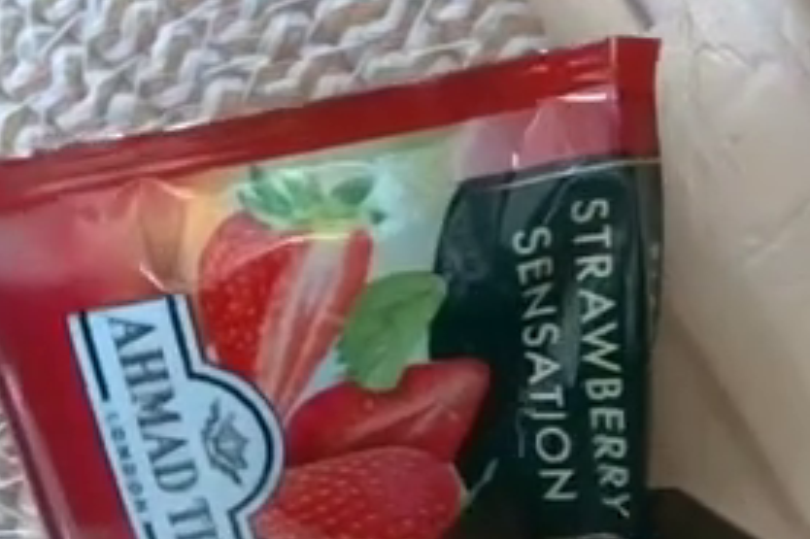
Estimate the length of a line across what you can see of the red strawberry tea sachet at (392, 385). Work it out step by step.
Physical size ≈ 6.8 cm
Endpoints: (25, 457), (651, 335)
Size in the image = √((651 − 25)² + (457 − 335)²) = 638 px
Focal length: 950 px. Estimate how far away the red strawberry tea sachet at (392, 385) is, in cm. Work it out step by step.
Depth = focal length × physical size / size in the image = 950 × 6.8 / 638 = 10.1 cm
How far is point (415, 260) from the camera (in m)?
0.09
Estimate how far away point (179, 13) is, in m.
0.10
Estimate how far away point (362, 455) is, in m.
0.10
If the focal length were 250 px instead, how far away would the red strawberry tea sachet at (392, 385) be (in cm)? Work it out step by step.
Depth = focal length × physical size / size in the image = 250 × 6.8 / 638 = 2.7 cm
